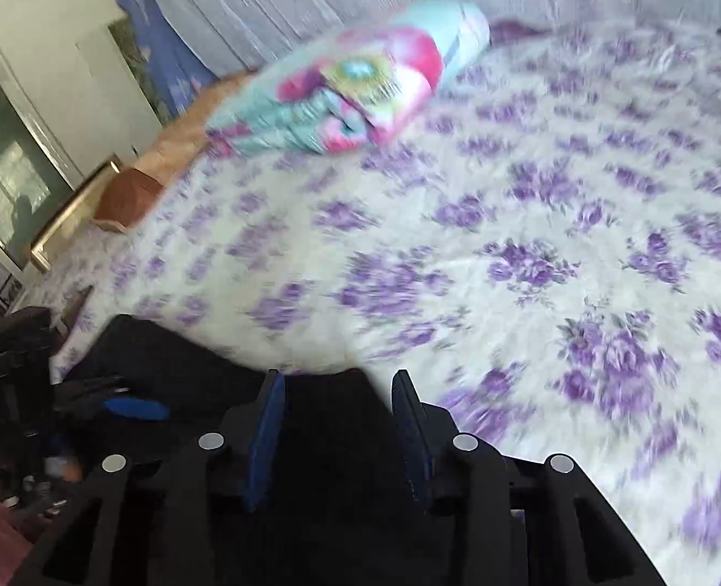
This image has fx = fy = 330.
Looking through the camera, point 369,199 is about 30.0 centimetres away.
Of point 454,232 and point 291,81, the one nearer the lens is point 454,232.
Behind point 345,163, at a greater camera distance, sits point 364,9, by 19.6 centimetres.
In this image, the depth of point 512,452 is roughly 13.8 centimetres.
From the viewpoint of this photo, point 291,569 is 12.3 centimetres away.
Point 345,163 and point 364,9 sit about 52.8 centimetres from each other.
